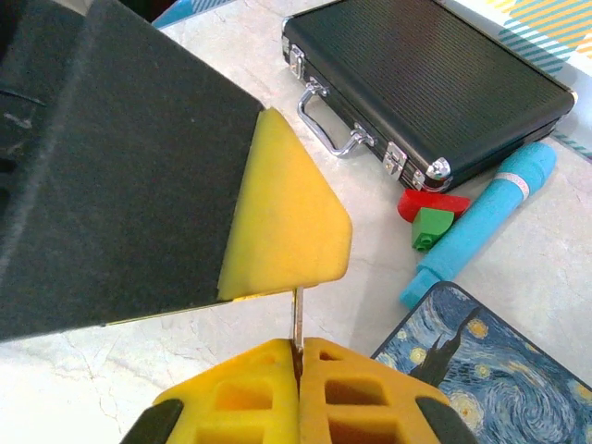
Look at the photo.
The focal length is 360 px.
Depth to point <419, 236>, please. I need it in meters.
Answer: 0.345 m
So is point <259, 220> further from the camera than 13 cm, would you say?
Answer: No
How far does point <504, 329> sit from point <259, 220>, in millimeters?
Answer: 248 mm
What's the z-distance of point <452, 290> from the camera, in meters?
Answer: 0.261 m
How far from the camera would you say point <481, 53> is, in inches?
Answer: 16.5 in
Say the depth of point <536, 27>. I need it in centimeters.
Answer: 41.9 cm
